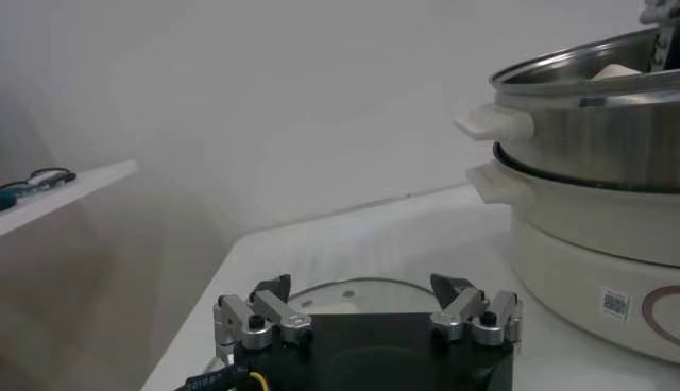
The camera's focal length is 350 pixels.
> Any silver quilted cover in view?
nope
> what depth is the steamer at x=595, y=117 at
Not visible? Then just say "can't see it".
That's 9.0 inches.
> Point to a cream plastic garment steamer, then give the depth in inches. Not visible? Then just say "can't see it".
can't see it
